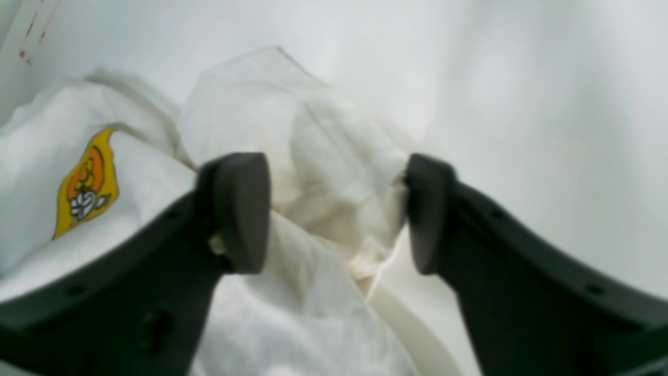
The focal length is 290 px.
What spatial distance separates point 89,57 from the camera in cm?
27.9

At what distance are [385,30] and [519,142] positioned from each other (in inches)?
3.67

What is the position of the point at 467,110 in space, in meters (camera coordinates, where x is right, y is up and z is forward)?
(0.064, 0.037, 0.138)

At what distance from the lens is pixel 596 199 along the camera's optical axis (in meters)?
0.115

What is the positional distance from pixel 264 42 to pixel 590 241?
209 millimetres

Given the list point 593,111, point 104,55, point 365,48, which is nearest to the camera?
point 593,111

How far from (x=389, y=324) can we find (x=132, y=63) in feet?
0.956

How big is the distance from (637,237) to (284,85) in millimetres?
178

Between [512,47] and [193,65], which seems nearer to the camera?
[512,47]

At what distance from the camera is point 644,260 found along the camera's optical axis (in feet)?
0.349

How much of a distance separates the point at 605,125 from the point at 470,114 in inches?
2.02

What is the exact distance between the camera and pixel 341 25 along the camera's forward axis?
0.563 feet

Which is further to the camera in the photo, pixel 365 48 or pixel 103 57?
pixel 103 57

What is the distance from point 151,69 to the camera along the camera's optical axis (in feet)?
0.781

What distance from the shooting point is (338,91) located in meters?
0.166

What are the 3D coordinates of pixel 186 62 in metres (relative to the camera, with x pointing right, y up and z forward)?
(-0.116, 0.098, 0.222)

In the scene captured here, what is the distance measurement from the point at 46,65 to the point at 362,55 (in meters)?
0.375

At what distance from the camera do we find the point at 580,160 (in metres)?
0.118

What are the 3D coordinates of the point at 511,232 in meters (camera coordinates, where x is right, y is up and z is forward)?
(0.041, -0.010, 0.066)

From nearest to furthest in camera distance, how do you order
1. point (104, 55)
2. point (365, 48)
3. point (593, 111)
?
point (593, 111), point (365, 48), point (104, 55)

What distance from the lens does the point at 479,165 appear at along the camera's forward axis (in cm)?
13.3

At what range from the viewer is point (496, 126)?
5.22 inches

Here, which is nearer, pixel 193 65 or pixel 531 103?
pixel 531 103
